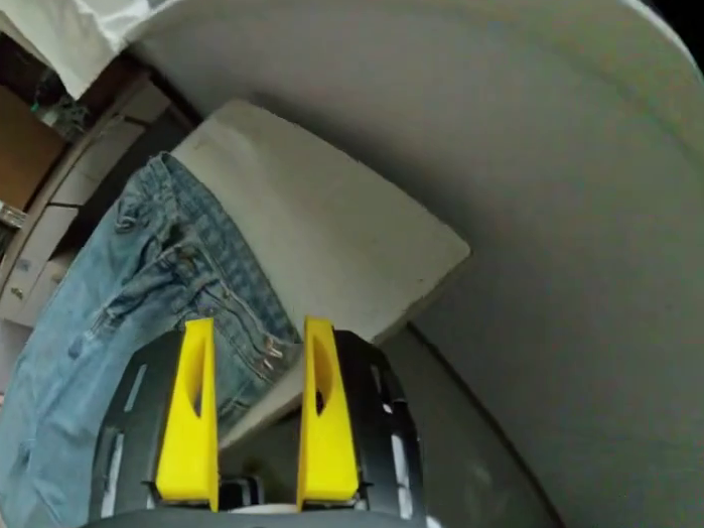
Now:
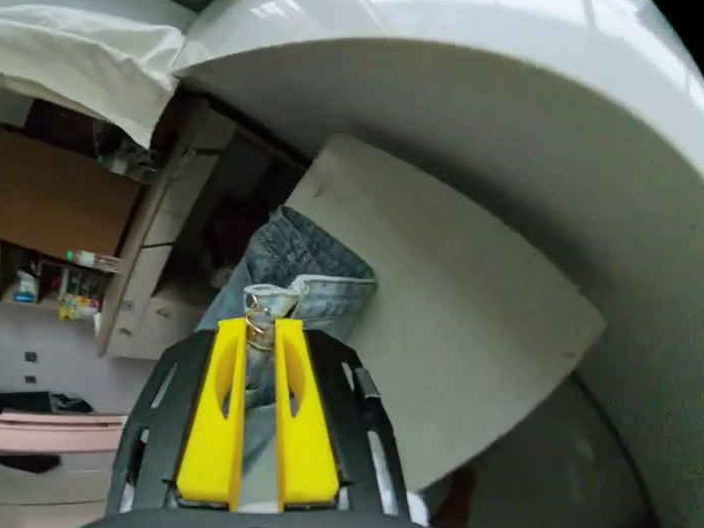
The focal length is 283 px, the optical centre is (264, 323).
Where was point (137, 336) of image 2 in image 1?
[28, 300]
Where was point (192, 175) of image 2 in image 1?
[115, 141]
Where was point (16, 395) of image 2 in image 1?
out of view
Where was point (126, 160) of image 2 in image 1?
[58, 114]
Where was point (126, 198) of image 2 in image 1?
[48, 152]
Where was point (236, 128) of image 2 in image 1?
[168, 105]
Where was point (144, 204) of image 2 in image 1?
[63, 160]
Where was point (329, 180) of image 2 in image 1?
[212, 129]
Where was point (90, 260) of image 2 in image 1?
out of view
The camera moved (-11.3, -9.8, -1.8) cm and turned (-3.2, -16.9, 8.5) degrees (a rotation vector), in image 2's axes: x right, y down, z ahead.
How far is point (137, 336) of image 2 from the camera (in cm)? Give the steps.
In image 1: (28, 300)
Lens distortion: too large to triangulate
Estimated depth: about 131.5 cm
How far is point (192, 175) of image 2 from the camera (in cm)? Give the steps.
In image 1: (115, 141)
Lens distortion: too large to triangulate
Estimated depth: about 92.1 cm
